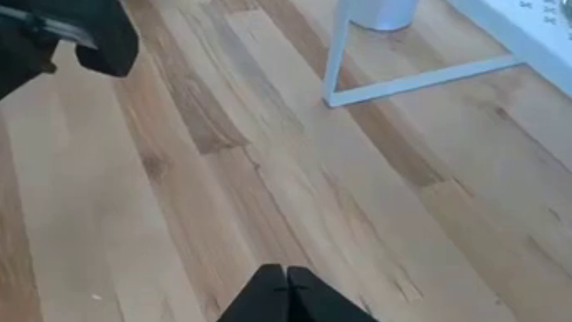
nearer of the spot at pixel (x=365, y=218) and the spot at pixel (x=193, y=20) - The spot at pixel (x=365, y=218)
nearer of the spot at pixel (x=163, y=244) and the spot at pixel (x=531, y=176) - The spot at pixel (x=163, y=244)
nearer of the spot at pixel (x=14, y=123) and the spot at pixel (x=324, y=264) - The spot at pixel (x=324, y=264)
